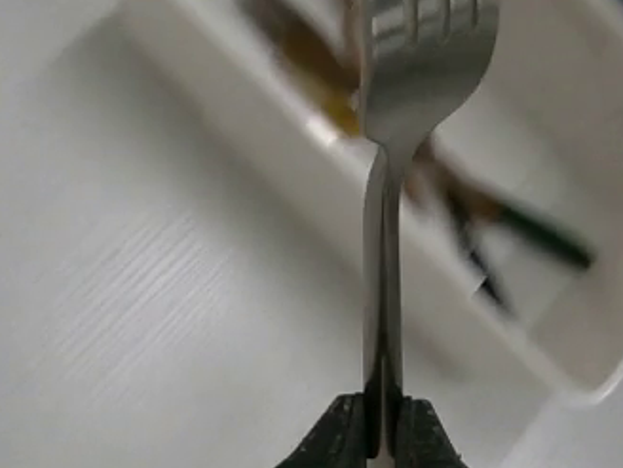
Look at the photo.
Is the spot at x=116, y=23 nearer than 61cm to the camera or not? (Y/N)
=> Y
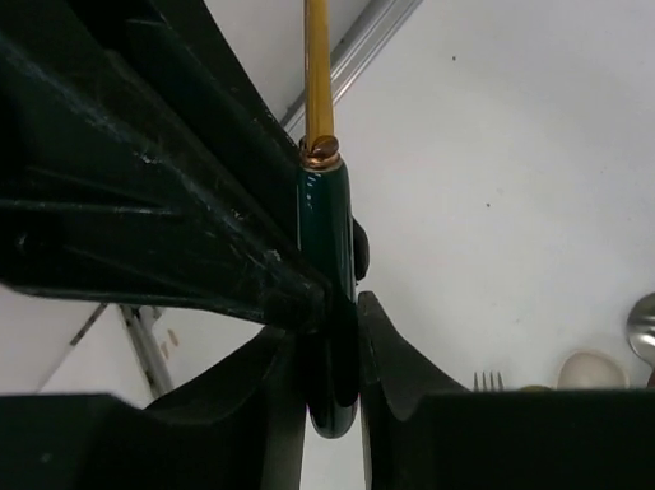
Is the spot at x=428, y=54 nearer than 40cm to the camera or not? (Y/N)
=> N
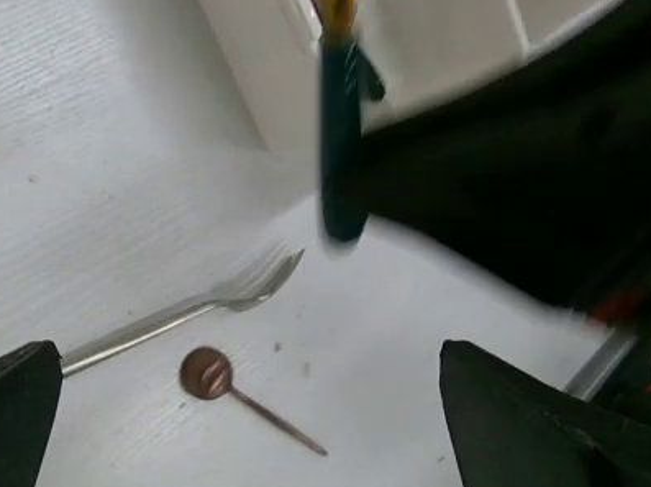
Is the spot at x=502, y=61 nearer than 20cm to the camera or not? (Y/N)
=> N
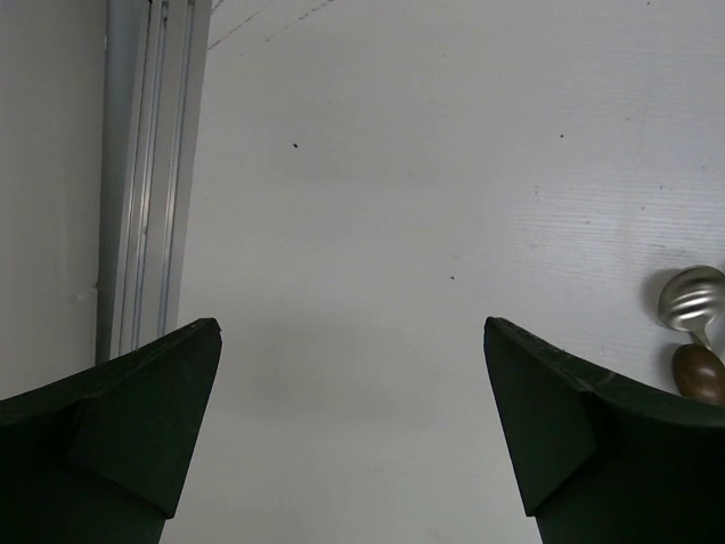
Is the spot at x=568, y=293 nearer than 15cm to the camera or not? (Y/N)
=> N
